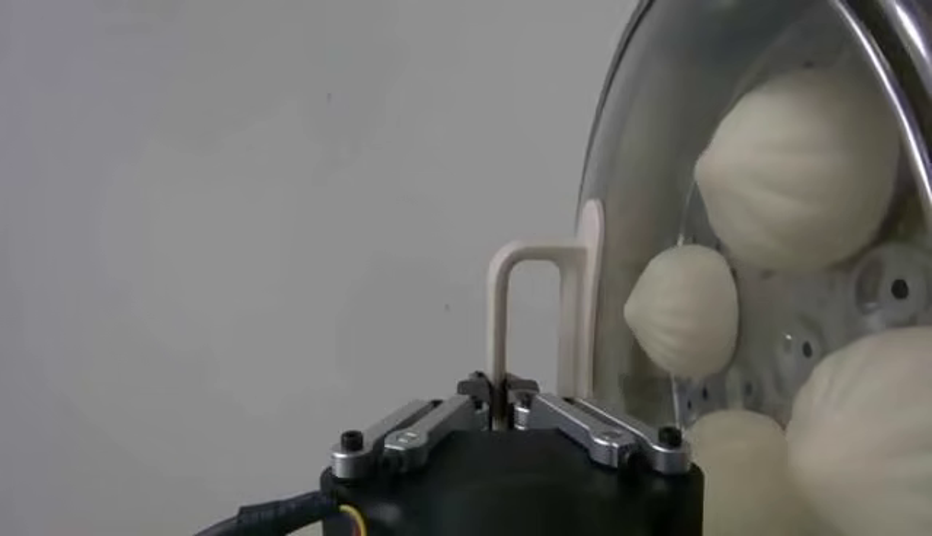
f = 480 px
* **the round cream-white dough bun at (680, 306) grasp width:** 0.06m
